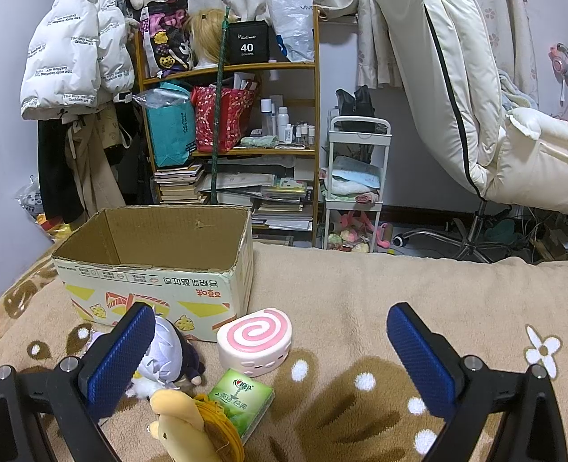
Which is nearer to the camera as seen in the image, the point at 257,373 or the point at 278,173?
the point at 257,373

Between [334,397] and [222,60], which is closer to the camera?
[334,397]

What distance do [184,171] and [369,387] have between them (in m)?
0.996

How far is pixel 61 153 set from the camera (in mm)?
792

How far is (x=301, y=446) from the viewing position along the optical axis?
0.201 metres

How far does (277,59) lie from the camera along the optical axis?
87.6 cm

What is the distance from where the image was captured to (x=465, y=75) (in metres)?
0.460

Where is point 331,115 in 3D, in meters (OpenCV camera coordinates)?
(0.192, -0.462, 1.027)

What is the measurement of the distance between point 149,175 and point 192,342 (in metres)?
1.034

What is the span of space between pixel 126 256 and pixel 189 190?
70.0 cm

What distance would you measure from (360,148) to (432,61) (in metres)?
0.546

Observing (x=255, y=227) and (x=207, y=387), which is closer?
(x=207, y=387)

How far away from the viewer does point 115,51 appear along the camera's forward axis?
68.1 cm

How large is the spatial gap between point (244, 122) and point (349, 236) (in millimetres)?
610

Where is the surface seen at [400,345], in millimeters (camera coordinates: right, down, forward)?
(45, 44, 93)

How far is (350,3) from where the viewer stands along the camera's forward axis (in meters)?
0.771

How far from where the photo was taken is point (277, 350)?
0.835 ft

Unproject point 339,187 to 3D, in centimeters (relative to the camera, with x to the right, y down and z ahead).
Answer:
(18.2, -14.2, 88.8)

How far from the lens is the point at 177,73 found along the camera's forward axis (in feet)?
2.811

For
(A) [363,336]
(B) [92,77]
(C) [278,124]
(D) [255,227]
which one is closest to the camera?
(A) [363,336]

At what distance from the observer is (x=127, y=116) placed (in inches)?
39.99

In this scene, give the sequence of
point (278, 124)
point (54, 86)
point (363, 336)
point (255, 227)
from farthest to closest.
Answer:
point (255, 227), point (278, 124), point (54, 86), point (363, 336)

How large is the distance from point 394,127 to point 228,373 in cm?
121.0
